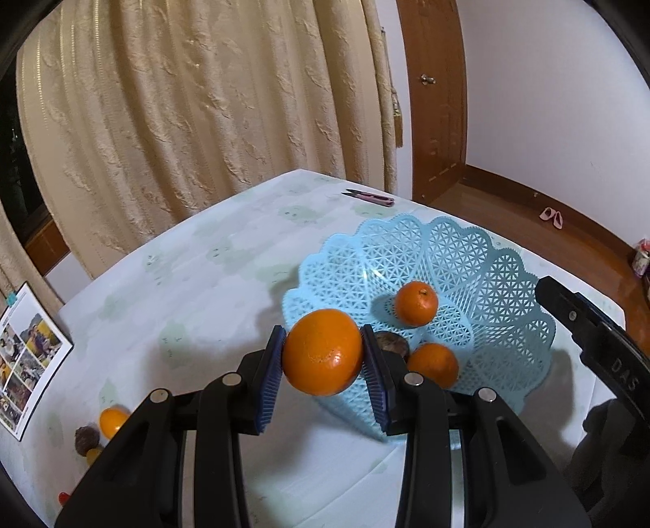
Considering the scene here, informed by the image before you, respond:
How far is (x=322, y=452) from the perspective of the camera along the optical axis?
0.469 ft

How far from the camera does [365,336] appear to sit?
10.6 cm

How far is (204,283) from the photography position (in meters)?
0.303

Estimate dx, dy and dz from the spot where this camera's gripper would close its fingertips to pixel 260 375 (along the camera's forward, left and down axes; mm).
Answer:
(-52, 21, 2)

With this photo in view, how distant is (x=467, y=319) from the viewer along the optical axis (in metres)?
0.202

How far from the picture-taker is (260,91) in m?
0.603

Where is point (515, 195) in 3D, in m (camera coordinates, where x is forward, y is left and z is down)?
(1.713, -1.768, -0.663)

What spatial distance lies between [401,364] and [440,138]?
1.915m

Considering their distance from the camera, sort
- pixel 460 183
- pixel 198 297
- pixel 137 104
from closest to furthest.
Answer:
pixel 198 297, pixel 137 104, pixel 460 183

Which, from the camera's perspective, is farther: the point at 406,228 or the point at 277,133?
the point at 277,133

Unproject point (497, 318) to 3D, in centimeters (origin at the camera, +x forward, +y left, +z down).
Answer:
(18.0, -15.7, 4.5)

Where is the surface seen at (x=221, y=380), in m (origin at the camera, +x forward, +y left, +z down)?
(0.073, 0.034, 0.038)

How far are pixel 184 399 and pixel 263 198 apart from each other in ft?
1.444

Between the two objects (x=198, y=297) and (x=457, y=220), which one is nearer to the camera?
(x=198, y=297)

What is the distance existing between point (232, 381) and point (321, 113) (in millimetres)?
841

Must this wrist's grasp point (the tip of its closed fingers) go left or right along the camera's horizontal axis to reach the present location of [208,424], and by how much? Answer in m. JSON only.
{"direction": "left", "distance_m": 0.031}

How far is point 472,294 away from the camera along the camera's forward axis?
211 mm

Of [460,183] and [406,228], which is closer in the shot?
[406,228]

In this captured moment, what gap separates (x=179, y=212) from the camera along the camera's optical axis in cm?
59.2

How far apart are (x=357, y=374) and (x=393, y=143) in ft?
3.288

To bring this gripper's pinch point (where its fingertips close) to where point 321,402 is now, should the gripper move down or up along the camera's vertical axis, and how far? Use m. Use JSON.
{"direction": "down", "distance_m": 0.069}

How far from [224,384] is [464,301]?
22.3 cm

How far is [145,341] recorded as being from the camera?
0.240 meters

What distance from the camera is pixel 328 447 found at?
145mm

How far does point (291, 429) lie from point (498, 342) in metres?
0.182

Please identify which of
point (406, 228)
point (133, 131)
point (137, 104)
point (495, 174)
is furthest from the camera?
point (495, 174)

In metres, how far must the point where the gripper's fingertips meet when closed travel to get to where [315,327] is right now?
0.030
